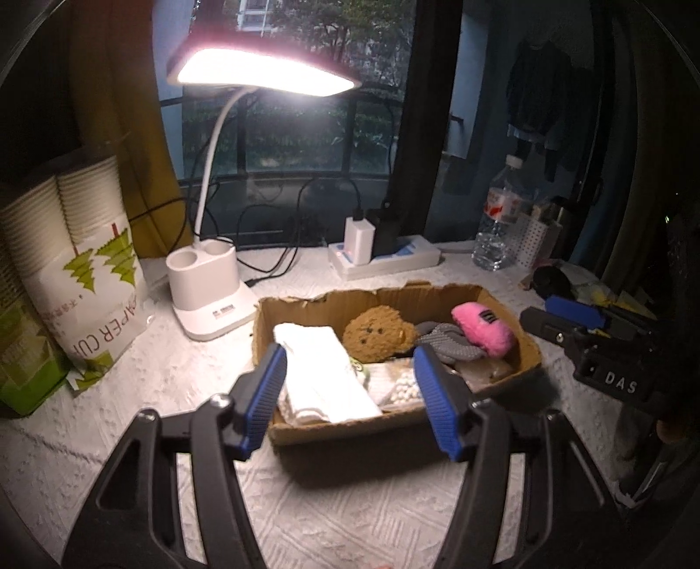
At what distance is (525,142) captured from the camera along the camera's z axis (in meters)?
1.398

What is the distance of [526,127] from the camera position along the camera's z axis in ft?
3.655

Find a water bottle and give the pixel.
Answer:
(499, 228)

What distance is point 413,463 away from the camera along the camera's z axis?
0.187m

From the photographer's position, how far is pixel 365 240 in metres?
0.370

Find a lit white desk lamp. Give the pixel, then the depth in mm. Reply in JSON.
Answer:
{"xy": [210, 289], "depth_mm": 291}

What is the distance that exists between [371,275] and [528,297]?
295 mm

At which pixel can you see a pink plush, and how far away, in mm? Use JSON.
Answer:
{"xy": [481, 331], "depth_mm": 233}

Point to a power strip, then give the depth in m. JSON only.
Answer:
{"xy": [385, 263], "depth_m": 0.407}

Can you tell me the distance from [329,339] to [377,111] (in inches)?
17.54

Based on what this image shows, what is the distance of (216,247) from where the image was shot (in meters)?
0.300

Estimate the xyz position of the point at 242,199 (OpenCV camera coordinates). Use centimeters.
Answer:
(-18.6, -14.6, 43.1)

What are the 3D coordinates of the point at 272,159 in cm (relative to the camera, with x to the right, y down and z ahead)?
(-13.4, -21.9, 42.7)

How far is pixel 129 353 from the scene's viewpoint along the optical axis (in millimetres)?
221

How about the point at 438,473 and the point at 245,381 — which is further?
the point at 438,473

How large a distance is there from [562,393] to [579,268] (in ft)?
1.276

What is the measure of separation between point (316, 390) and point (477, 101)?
2.284 meters

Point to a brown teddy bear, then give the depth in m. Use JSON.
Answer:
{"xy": [376, 335], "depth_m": 0.248}

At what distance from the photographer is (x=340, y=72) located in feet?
0.503

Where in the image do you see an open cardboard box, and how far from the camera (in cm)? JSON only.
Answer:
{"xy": [343, 429], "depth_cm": 16.2}

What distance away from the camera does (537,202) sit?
1.416 feet

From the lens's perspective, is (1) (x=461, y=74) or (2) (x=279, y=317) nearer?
(2) (x=279, y=317)

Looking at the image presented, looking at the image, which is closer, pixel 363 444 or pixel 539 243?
pixel 363 444
